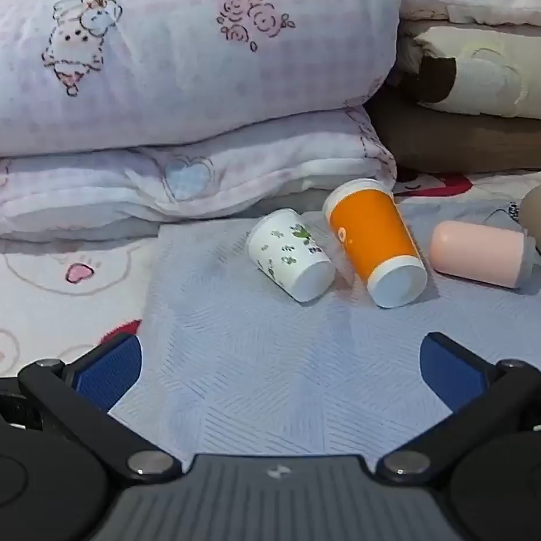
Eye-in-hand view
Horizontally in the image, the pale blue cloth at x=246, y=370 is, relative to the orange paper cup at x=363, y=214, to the left.
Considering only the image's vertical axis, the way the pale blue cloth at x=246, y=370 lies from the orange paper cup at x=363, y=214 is down.
